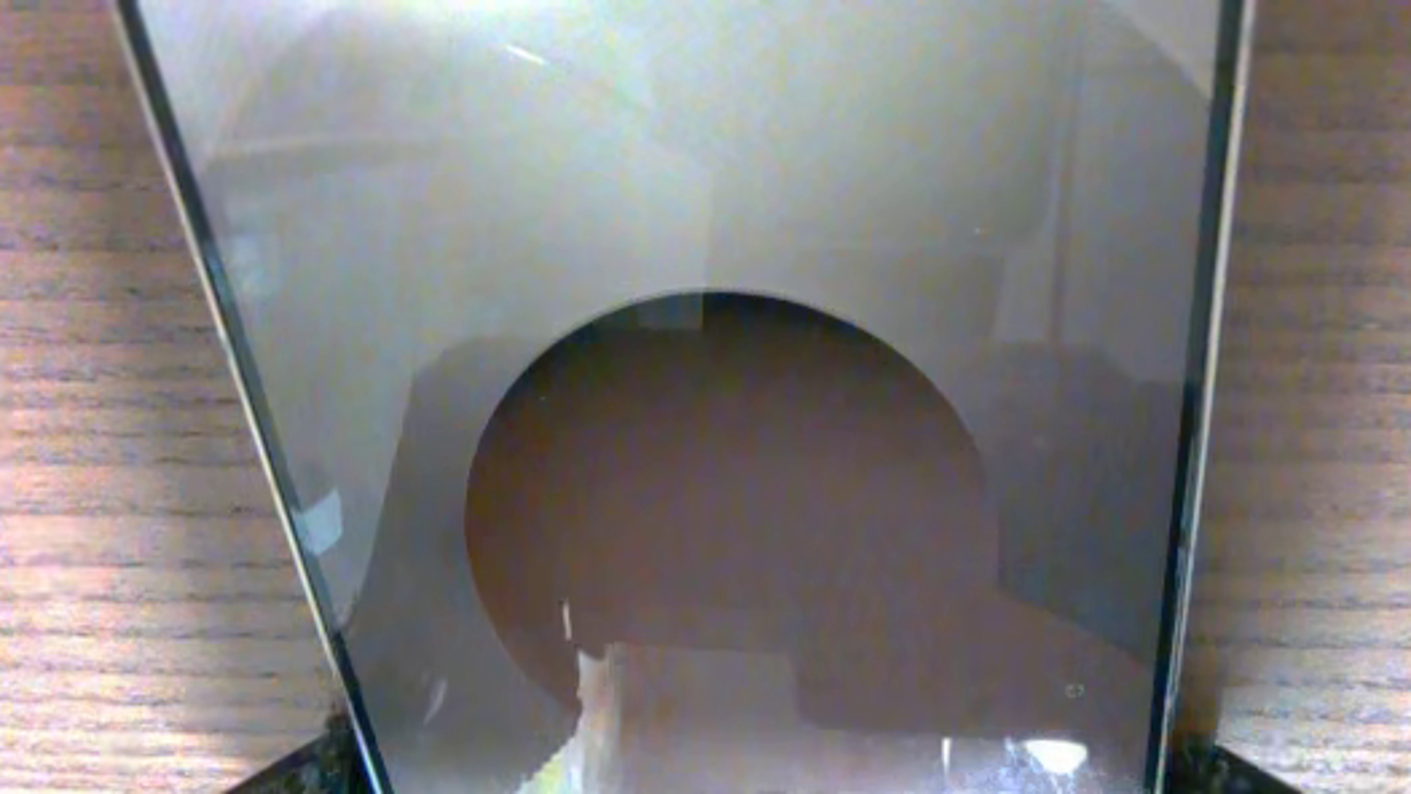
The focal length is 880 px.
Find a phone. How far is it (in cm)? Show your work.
Pixel: (730, 537)
Endpoints: (272, 481), (1197, 481)
Span in pixels = 1197 - 272 = 925 px
True span ≈ 7.8 cm
Distance = focal length * true span / span in pixels = 880 * 7.8 / 925 = 7.4 cm
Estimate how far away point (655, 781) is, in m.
0.087
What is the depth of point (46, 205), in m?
0.073
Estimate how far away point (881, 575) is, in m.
0.078
